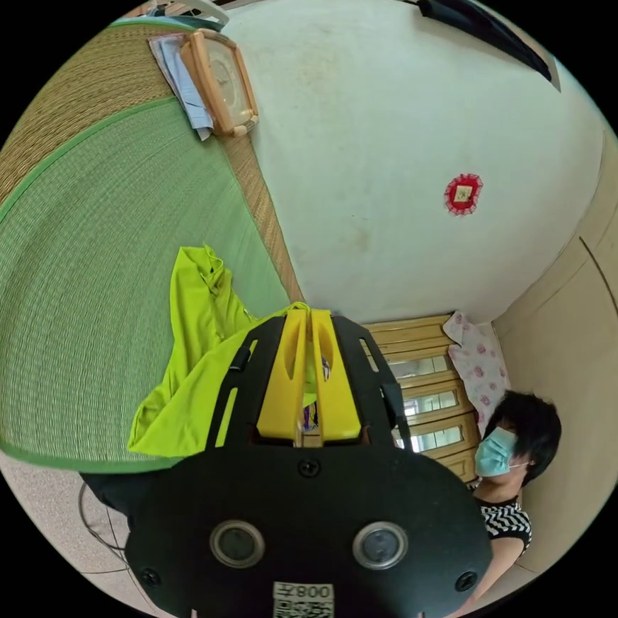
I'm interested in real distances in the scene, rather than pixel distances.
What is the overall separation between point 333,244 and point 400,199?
645 millimetres

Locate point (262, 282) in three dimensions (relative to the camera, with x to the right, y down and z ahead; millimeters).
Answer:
(-241, -138, 1017)

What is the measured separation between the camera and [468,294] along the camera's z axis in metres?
2.134

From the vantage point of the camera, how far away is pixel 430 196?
1.152 metres

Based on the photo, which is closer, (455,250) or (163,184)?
(163,184)

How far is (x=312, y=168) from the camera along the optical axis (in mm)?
1059

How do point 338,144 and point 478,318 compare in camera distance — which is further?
point 478,318

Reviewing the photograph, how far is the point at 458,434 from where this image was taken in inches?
68.26

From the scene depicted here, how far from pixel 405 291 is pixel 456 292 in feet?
2.439

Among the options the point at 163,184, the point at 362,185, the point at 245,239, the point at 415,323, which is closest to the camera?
the point at 163,184

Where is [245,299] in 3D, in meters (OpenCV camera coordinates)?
(-0.263, -0.043, 0.804)

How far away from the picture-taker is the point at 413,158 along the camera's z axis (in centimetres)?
94.2

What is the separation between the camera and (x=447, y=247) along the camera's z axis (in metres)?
1.537

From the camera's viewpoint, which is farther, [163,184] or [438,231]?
[438,231]

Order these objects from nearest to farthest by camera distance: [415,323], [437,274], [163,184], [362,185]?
[163,184] < [362,185] < [437,274] < [415,323]

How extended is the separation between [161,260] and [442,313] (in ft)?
10.448

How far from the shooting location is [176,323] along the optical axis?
38.6cm

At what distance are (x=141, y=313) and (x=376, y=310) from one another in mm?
2514

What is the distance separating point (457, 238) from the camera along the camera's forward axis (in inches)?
56.74

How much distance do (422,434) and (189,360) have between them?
2.658 m

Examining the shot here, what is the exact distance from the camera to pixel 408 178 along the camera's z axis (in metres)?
1.065

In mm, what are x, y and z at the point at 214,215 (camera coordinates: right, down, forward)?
(-323, -320, 591)

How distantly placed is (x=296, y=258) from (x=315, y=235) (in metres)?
0.302
